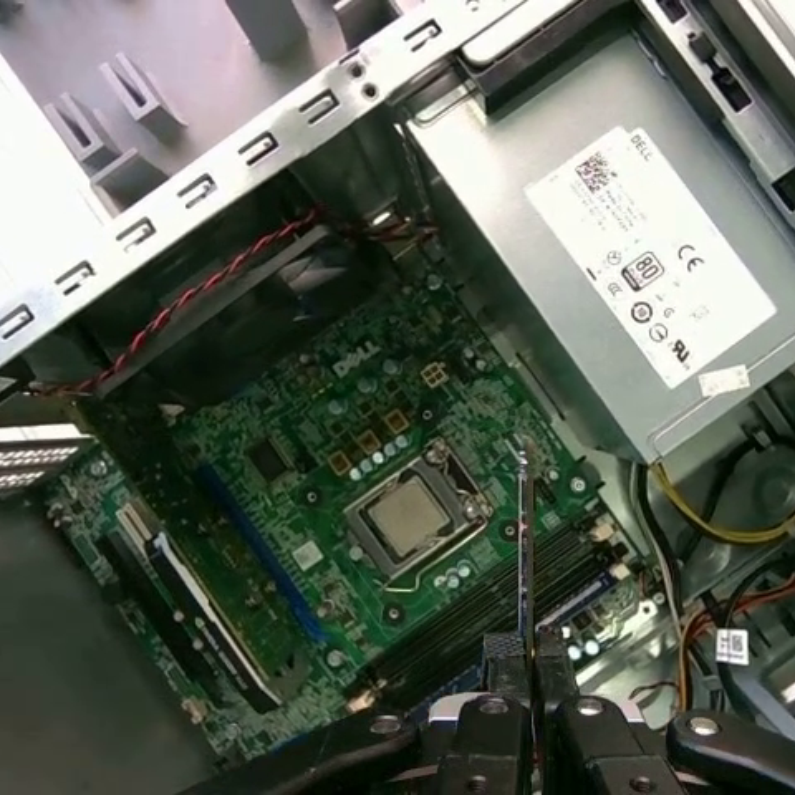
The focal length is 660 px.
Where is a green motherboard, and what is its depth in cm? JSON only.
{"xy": [333, 504], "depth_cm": 34.6}
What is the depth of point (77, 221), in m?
0.365
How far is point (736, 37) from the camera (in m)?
0.193
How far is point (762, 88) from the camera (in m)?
0.198
